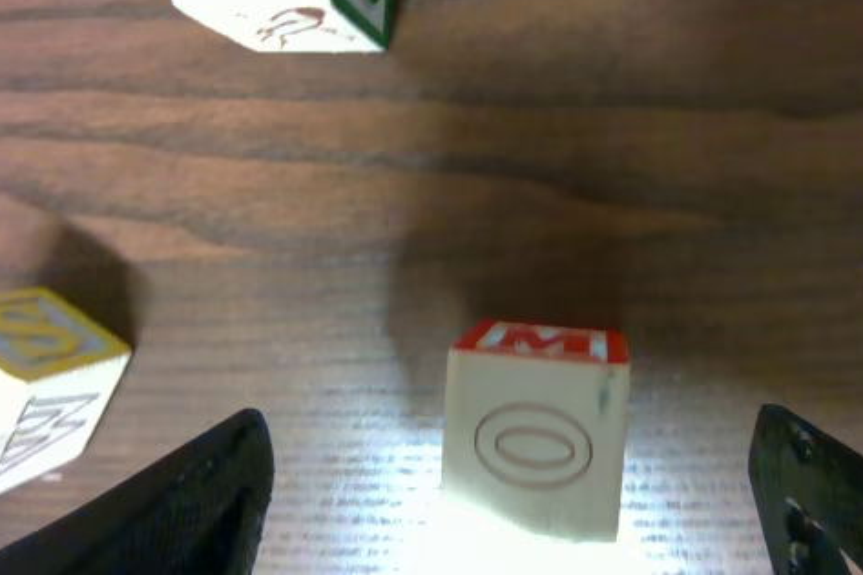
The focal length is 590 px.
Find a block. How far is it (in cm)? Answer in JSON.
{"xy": [24, 364], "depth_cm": 11.8}
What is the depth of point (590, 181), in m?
0.124
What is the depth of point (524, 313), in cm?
12.7
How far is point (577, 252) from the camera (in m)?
0.125
